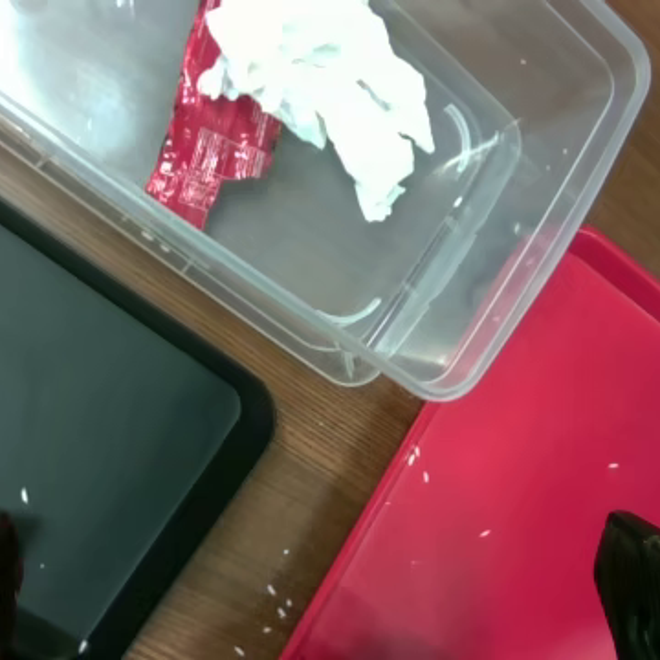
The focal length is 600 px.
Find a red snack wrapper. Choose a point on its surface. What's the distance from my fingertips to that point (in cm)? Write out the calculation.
Where the fingertips would meet: pixel (307, 542), depth ≈ 9.5 cm
Red snack wrapper: pixel (224, 134), depth ≈ 28.8 cm
Forward = object depth − fingertip depth = 28.8 − 9.5 = 19.3 cm
Right of the fingertips ≈ -4.2 cm
Down from the fingertips ≈ -12.9 cm
Distance = √(forward² + right² + down²) = √(19.3² + (-4.2)² + (-12.9)²) = 23.6 cm
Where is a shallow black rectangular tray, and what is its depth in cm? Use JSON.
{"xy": [85, 422], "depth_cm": 29.5}
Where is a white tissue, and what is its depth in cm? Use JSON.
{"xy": [308, 61], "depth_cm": 28.3}
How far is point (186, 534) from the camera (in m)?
0.31
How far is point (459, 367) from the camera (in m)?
0.24
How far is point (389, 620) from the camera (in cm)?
34.0
